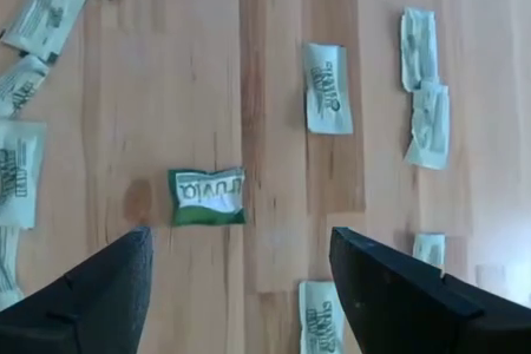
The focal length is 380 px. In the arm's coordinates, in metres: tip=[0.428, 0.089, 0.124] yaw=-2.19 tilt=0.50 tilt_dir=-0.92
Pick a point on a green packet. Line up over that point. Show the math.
Green packet: at (208, 192)
Spot straight below the gripper: (193, 229)
Offset right in the picture ≈ 0.007 m
Offset up in the picture ≈ 0.022 m
Picture right, in the arm's axes = (cos(yaw), sin(yaw)) = (cos(-2.19), sin(-2.19)) = (-0.580, -0.814)
Picture up, in the arm's axes = (-sin(yaw), cos(yaw)) = (0.814, -0.580)
Move = offset right × picture right + offset up × picture up = 0.007 × (-0.580, -0.814) + 0.022 × (0.814, -0.580) = (0.014, -0.018) m
New position = tip + move = (0.428, 0.089) + (0.014, -0.018) = (0.442, 0.071) m
Distance to move = √(0.014² + (-0.018)²) = 0.023 m
Lined up to begin with (within 0.02 m)? 0.023 ≥ 0.02, so no
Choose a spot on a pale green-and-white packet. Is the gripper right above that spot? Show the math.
Pale green-and-white packet: at (328, 104)
Spot straight below the gripper: (193, 229)
Offset right in the picture ≈ 0.090 m
Offset up in the picture ≈ 0.082 m
Picture right, in the arm's axes = (cos(yaw), sin(yaw)) = (cos(-2.19), sin(-2.19)) = (-0.580, -0.814)
Picture up, in the arm's axes = (-sin(yaw), cos(yaw)) = (0.814, -0.580)
Move = offset right × picture right + offset up × picture up = 0.090 × (-0.580, -0.814) + 0.082 × (0.814, -0.580) = (0.015, -0.121) m
New position = tip + move = (0.428, 0.089) + (0.015, -0.121) = (0.443, -0.032) m
Distance to move = √(0.015² + (-0.121)²) = 0.122 m
Lined up (within 0.02 m)? 0.122 ≥ 0.02, so no
